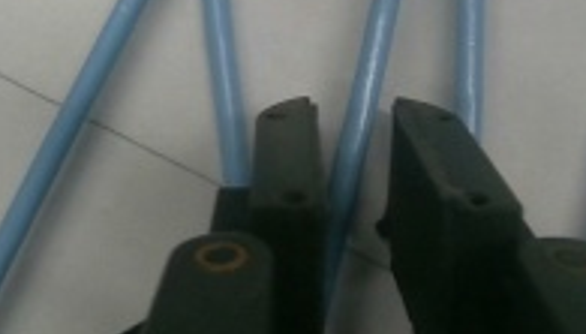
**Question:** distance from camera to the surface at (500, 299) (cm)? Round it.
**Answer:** I'd say 7 centimetres.

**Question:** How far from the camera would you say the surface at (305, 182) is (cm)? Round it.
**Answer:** Approximately 8 centimetres.

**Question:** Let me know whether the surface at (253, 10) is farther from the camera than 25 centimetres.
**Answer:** Nope.

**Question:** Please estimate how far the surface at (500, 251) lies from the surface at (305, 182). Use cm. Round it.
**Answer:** roughly 2 centimetres

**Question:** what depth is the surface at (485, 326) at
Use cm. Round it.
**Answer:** Looks like 7 centimetres.

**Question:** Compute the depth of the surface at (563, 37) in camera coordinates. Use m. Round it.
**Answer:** 0.11 metres.

